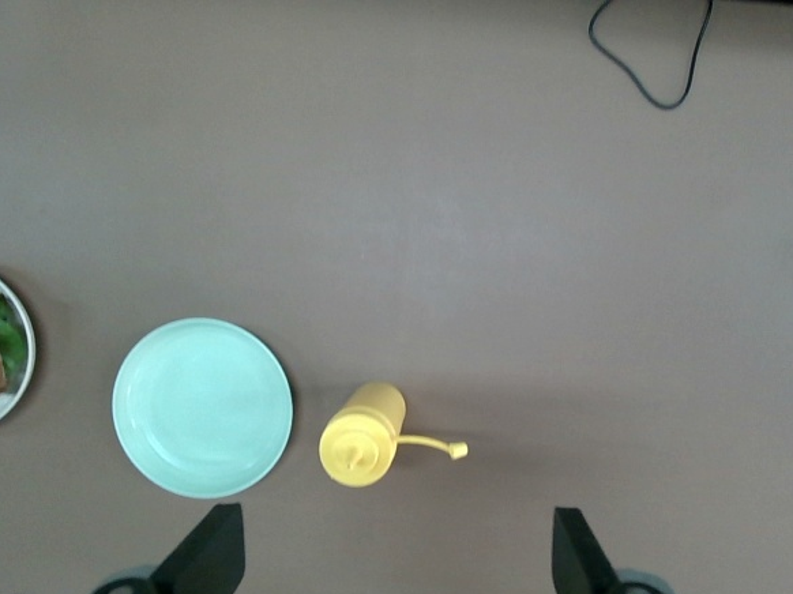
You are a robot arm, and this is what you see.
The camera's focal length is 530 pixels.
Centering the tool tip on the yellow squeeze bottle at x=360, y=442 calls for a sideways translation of 5.0 centimetres left.
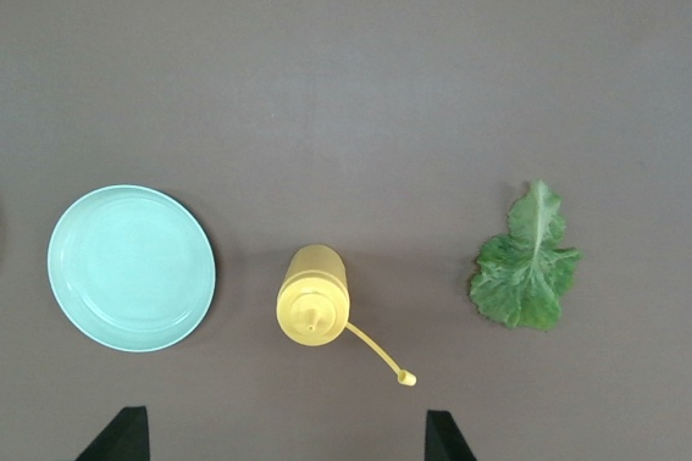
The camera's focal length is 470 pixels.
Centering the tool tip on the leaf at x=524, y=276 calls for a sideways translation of 24.3 centimetres right.
